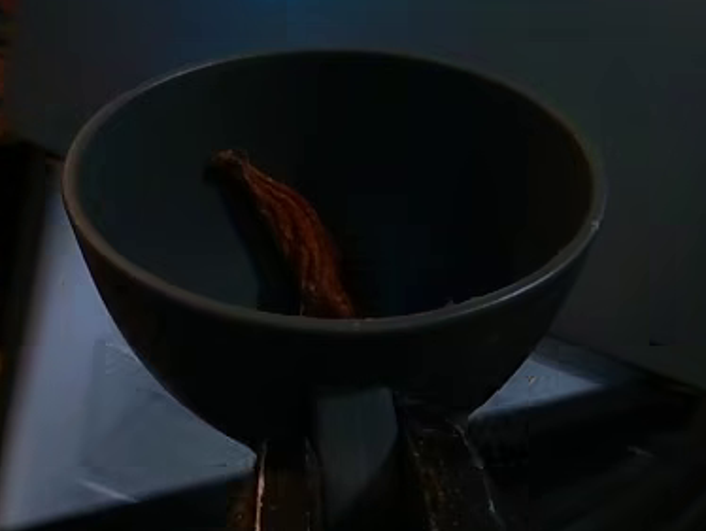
> Going by depth from the camera, is the grey bowl @ (335, 231) the nearer one relative to the spot at (474, 520)? (Y/N)
N.
> Say how far the grey bowl @ (335, 231) is from the spot at (346, 439). In centimeters, please. Leave out the unit.
9.7
> How far does the camera sit from the spot at (346, 439) in centimeters? Leave out the unit.
9.3
> Find the real distance, not the image one, between the spot at (380, 503) and the spot at (359, 67). In centimeters, please. Leave out the unit.
10.8
